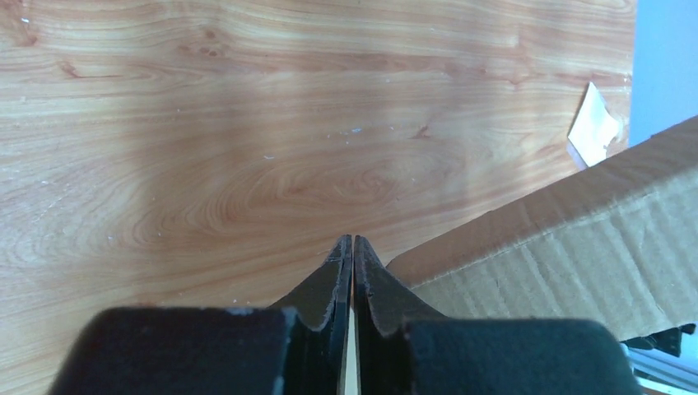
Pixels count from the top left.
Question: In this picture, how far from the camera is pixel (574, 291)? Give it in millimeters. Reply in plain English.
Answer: About 136 mm.

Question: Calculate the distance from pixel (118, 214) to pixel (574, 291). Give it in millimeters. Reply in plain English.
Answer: Straight line: 235 mm.

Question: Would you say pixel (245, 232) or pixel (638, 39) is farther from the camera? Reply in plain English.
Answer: It would be pixel (638, 39).

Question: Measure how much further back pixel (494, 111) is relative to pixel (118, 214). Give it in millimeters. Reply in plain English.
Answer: It's 188 mm farther away.

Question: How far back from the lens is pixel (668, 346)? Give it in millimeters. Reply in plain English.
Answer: I'd say 397 mm.

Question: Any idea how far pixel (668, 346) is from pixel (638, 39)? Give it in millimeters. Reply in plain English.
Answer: 507 mm or so.

